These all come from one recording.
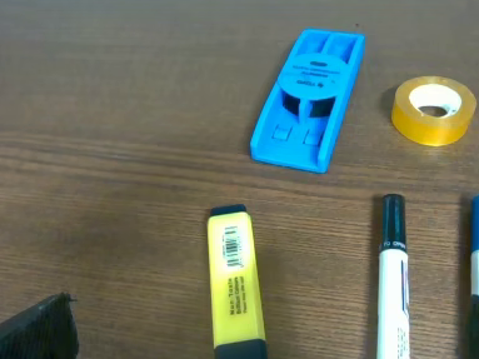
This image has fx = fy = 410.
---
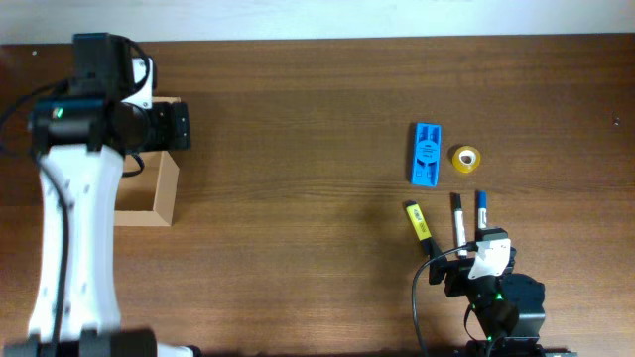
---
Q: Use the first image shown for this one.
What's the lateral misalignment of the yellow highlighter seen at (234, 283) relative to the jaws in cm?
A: 2.1 left
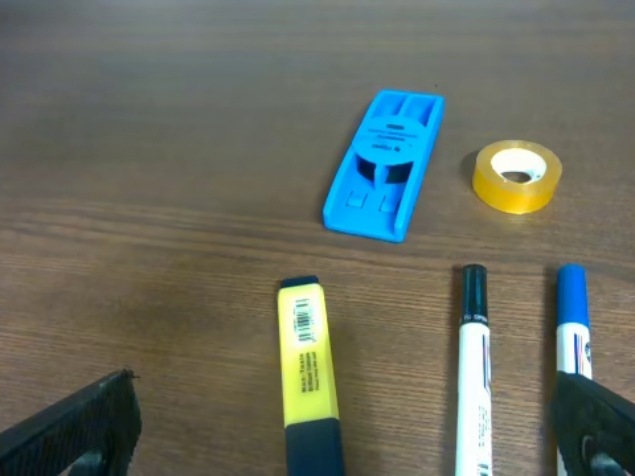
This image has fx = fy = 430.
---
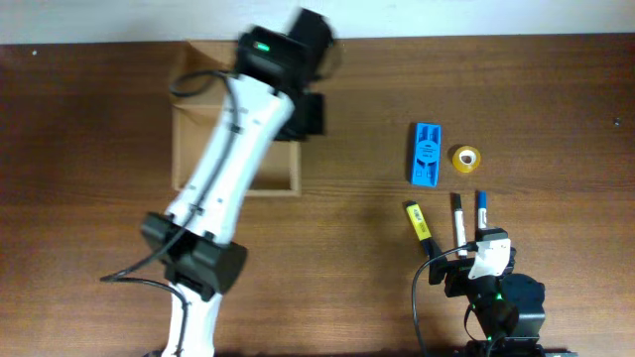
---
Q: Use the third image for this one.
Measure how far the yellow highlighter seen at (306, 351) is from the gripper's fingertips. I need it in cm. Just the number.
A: 12.2
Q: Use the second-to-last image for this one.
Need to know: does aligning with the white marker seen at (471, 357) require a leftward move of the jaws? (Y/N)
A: N
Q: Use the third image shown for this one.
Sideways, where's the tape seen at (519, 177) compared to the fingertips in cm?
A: 12.0 right
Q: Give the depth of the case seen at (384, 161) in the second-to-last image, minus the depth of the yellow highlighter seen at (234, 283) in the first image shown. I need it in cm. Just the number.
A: 7.4
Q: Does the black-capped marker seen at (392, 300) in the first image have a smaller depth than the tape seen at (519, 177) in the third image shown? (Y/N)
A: Y
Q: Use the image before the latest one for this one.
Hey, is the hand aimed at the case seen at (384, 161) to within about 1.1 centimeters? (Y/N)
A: N
